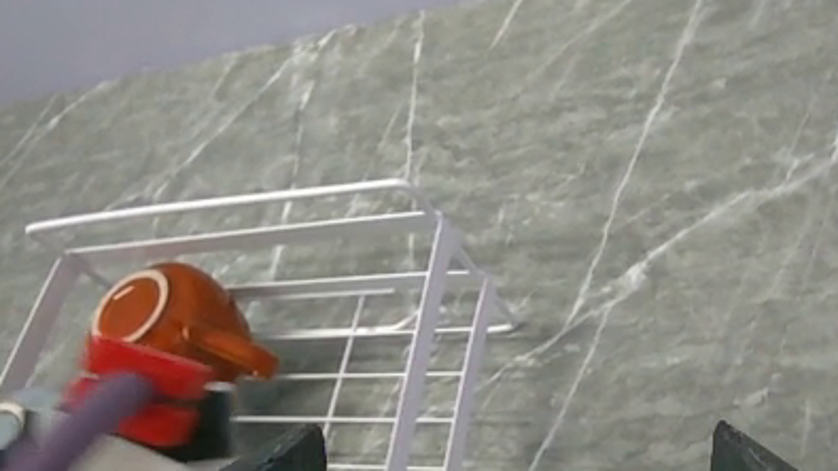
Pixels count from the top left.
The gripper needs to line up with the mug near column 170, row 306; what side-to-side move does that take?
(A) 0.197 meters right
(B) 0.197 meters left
(B)
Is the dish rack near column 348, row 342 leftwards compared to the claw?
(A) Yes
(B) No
(A)
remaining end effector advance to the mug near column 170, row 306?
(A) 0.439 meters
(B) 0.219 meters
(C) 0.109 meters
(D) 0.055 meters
(B)
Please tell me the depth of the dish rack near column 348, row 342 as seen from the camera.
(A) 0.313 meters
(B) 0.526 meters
(B)
